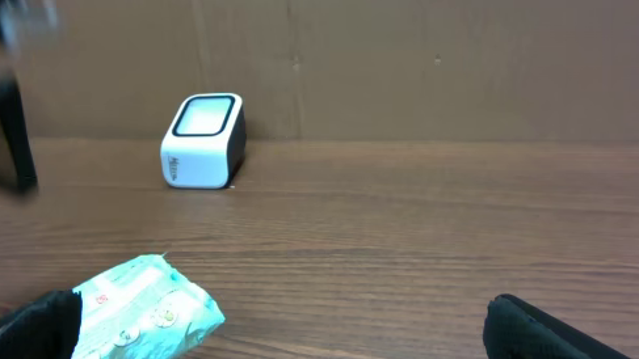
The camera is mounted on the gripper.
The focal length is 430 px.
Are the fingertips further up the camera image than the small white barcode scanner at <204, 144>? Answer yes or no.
No.
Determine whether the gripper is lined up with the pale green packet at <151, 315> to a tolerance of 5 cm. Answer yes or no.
no
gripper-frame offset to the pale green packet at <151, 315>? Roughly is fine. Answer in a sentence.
The TCP reaches the pale green packet at <151, 315> after a tool-frame translation of 0.07 m left, 0.09 m down and 0.09 m forward.
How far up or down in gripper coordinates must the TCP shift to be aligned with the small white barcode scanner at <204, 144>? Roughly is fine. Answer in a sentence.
The up/down offset of the small white barcode scanner at <204, 144> from the tool axis, in gripper coordinates, is 0.13 m down.
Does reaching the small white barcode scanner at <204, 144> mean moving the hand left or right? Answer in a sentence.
To center on the small white barcode scanner at <204, 144>, the arm must translate left.
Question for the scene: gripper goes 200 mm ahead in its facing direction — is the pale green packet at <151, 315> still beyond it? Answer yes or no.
no
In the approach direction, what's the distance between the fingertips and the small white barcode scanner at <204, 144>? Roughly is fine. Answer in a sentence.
Counting only the direction the gripper points, the small white barcode scanner at <204, 144> is ahead of the jaw tips by 0.41 m.
